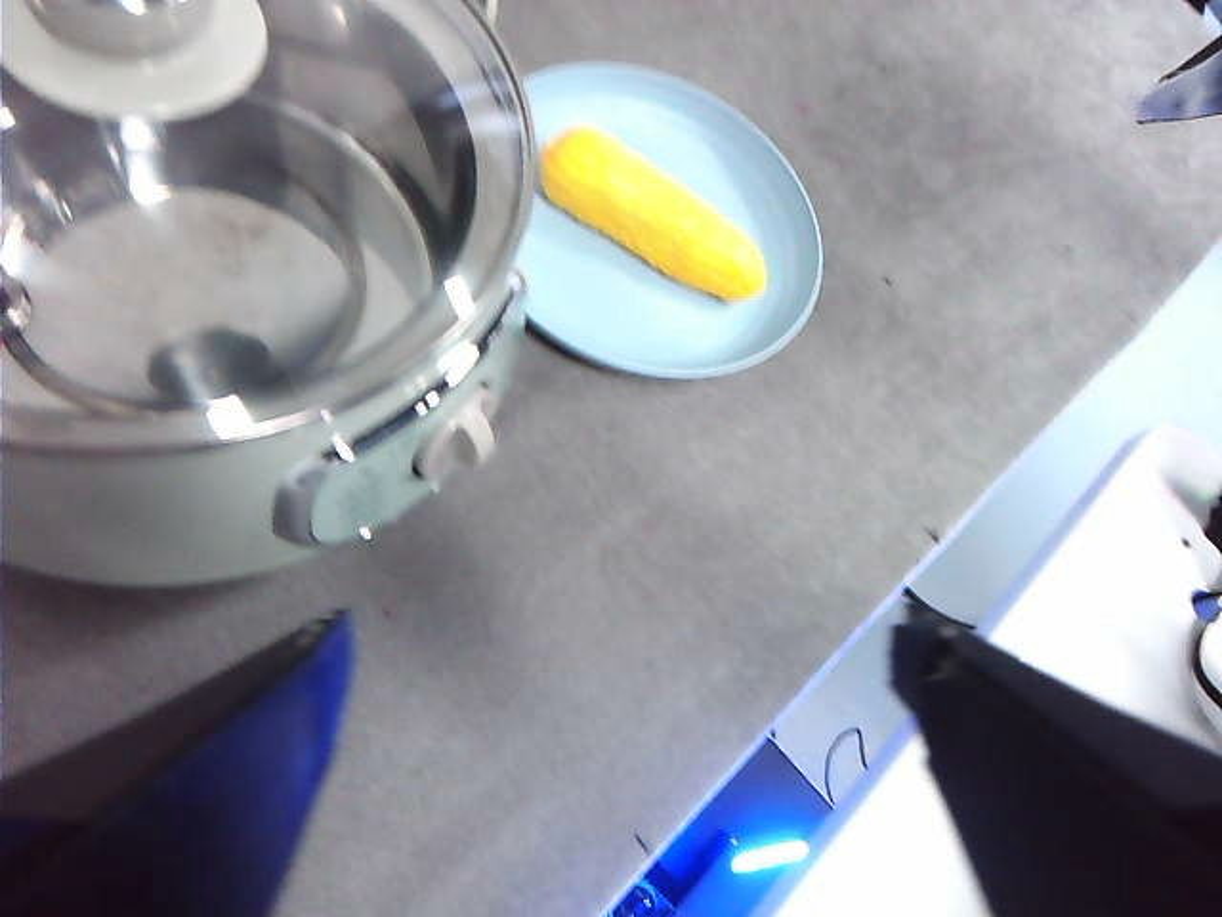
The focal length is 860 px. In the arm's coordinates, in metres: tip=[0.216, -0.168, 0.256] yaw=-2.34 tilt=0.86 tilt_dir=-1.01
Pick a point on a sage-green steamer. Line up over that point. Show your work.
Sage-green steamer: pixel (174, 505)
Going straight down, the gripper lands at: (466, 819)
Offset right in the picture ~ -0.100 m
Offset up in the picture ~ 0.074 m
Picture right, in the arm's axes = (cos(yaw), sin(yaw)) = (cos(-2.34), sin(-2.34)) = (-0.696, -0.718)
Picture up, in the arm's axes = (-sin(yaw), cos(yaw)) = (0.718, -0.696)
Move = offset right * picture right + offset up * picture up = -0.100 * (-0.696, -0.718) + 0.074 * (0.718, -0.696) = (0.123, 0.020) m
Goal = tip + move = (0.216, -0.168) + (0.123, 0.020) = (0.339, -0.148) m
Length of the move = sqrt(0.123**2 + 0.020**2) = 0.125 m
Lined up already (within 0.02 m)? 0.125 >= 0.02, so no
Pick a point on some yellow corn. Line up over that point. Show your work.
Yellow corn: pixel (650, 213)
Going straight down, the gripper lands at: (466, 819)
Offset right in the picture ~ 0.067 m
Offset up in the picture ~ 0.283 m
Picture right, in the arm's axes = (cos(yaw), sin(yaw)) = (cos(-2.34), sin(-2.34)) = (-0.696, -0.718)
Picture up, in the arm's axes = (-sin(yaw), cos(yaw)) = (0.718, -0.696)
Move = offset right * picture right + offset up * picture up = 0.067 * (-0.696, -0.718) + 0.283 * (0.718, -0.696) = (0.157, -0.245) m
Goal = tip + move = (0.216, -0.168) + (0.157, -0.245) = (0.373, -0.413) m
Length of the move = sqrt(0.157**2 + (-0.245)**2) = 0.291 m
Lined up already (within 0.02 m)? 0.291 >= 0.02, so no
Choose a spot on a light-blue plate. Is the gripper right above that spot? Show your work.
Light-blue plate: pixel (631, 316)
Going straight down, the gripper lands at: (466, 819)
Offset right in the picture ~ 0.065 m
Offset up in the picture ~ 0.241 m
Picture right, in the arm's axes = (cos(yaw), sin(yaw)) = (cos(-2.34), sin(-2.34)) = (-0.696, -0.718)
Picture up, in the arm's axes = (-sin(yaw), cos(yaw)) = (0.718, -0.696)
Move = offset right * picture right + offset up * picture up = 0.065 * (-0.696, -0.718) + 0.241 * (0.718, -0.696) = (0.128, -0.214) m
Goal = tip + move = (0.216, -0.168) + (0.128, -0.214) = (0.344, -0.382) m
Length of the move = sqrt(0.128**2 + (-0.214)**2) = 0.249 m
Lined up (within 0.02 m)? 0.249 >= 0.02, so no
